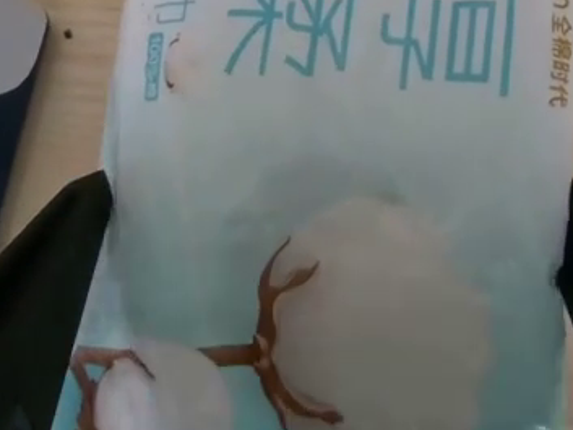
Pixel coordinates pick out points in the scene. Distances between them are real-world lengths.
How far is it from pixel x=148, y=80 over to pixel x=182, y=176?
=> about 20 millimeters
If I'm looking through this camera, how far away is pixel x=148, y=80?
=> about 100 millimeters
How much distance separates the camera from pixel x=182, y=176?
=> about 97 millimeters
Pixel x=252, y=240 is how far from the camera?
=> about 94 millimeters
